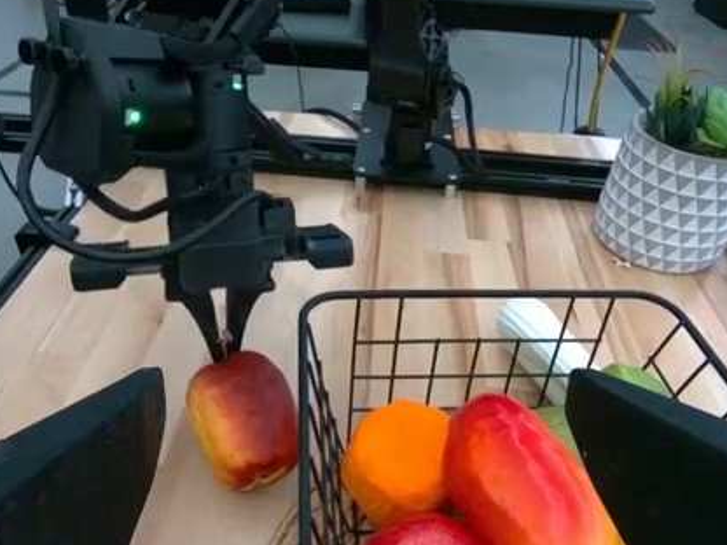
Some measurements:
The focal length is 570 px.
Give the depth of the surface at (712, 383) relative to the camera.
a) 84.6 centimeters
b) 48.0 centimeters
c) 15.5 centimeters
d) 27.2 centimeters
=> b
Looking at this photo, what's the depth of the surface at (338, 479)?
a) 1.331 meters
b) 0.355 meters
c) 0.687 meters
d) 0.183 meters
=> b
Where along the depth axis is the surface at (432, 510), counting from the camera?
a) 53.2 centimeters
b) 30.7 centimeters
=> b
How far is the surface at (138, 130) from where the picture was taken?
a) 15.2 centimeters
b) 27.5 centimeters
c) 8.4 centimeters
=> b
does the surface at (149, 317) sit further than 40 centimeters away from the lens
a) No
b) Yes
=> b
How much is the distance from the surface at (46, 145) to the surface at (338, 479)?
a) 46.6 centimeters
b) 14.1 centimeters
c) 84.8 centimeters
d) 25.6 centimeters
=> d
